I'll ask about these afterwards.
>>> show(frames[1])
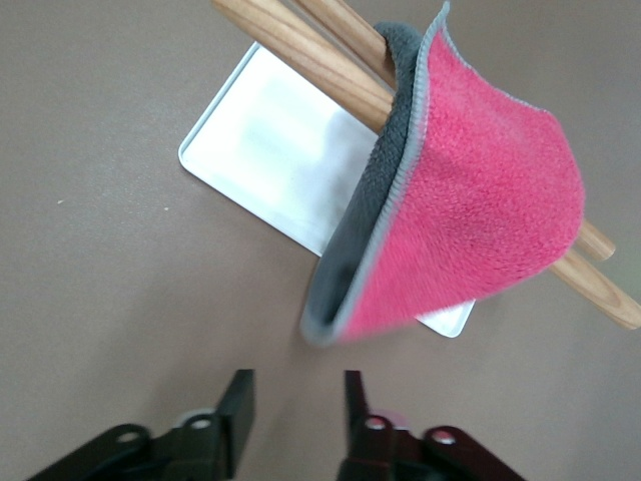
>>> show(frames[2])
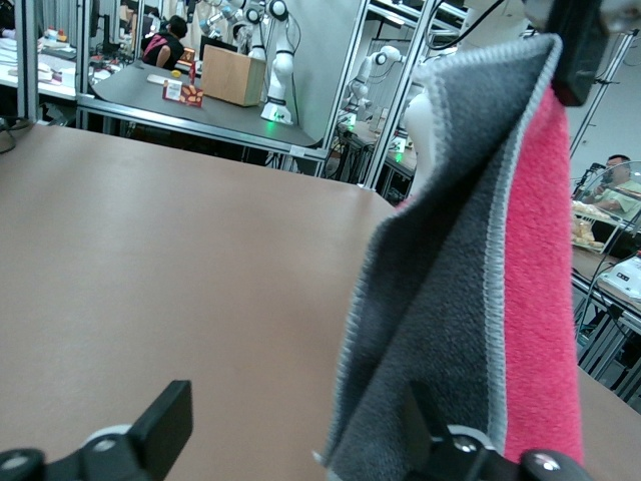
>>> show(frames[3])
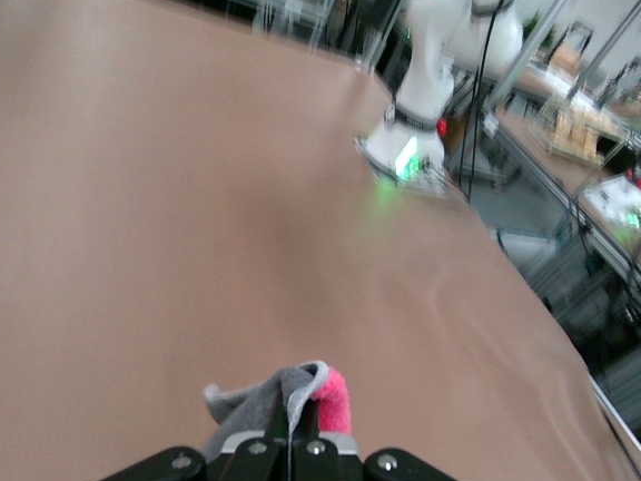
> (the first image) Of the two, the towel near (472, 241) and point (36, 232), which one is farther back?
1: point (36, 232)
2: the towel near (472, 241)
1
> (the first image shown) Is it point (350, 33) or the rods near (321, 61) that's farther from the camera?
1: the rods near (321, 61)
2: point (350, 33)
2
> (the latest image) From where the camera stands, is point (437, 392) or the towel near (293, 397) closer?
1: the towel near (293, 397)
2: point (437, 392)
1
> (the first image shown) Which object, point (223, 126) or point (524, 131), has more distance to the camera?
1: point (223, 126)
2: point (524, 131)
1
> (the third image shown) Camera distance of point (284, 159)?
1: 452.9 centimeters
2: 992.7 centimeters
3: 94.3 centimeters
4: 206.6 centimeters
3
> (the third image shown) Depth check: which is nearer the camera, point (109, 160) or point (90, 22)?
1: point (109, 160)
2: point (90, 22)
1
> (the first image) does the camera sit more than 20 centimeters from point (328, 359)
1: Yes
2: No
1
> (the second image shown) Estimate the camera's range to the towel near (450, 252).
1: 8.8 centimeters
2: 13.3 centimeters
2
